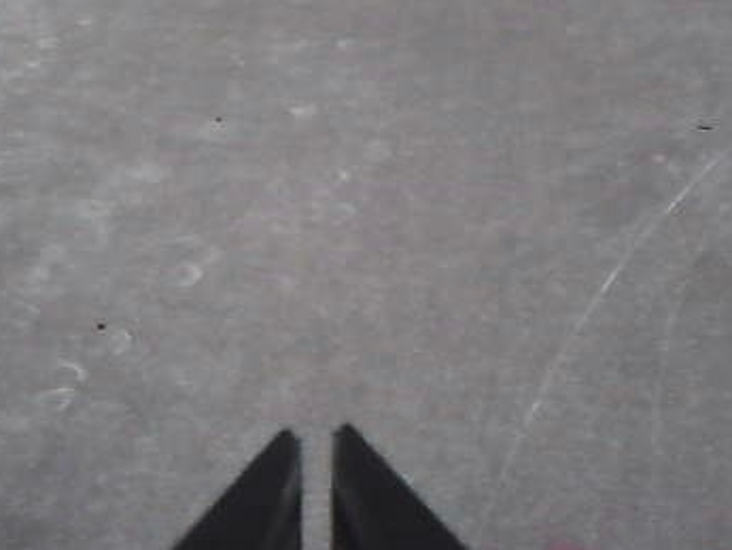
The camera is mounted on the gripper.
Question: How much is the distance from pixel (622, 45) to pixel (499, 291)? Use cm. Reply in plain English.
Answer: 24.5 cm or so.

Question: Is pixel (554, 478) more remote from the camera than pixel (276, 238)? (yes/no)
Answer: no

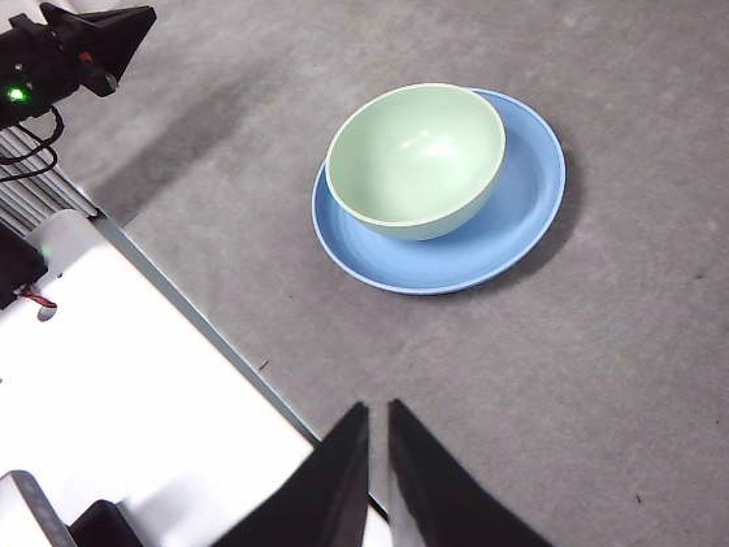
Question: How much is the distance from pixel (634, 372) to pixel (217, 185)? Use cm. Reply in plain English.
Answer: 38.8 cm or so.

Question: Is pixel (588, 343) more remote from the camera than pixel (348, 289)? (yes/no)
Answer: no

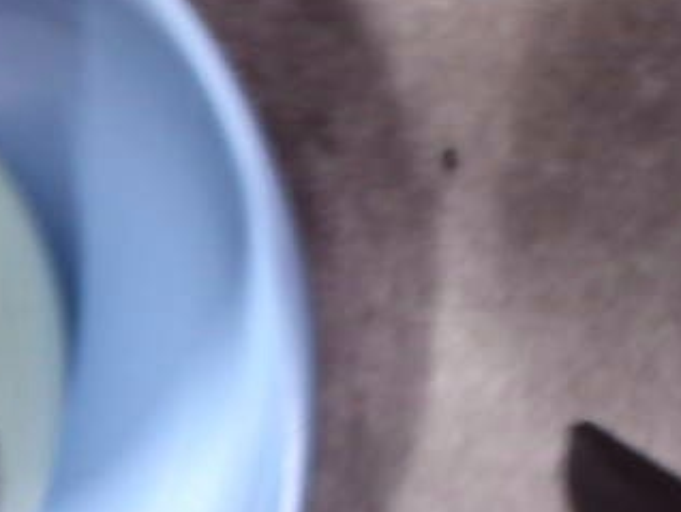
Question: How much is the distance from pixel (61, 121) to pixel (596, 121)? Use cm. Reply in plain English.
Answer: 11.1 cm or so.

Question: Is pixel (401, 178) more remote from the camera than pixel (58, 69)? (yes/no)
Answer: no

